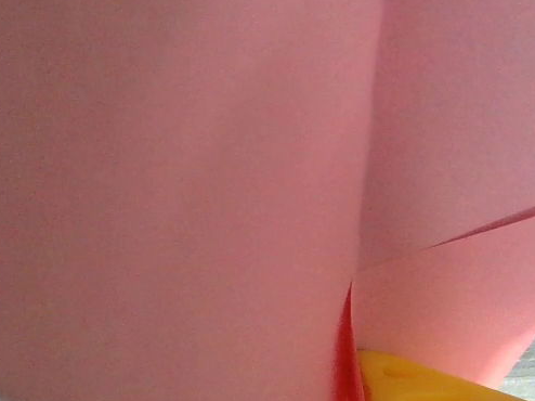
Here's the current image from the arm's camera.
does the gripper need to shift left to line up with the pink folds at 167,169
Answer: Yes
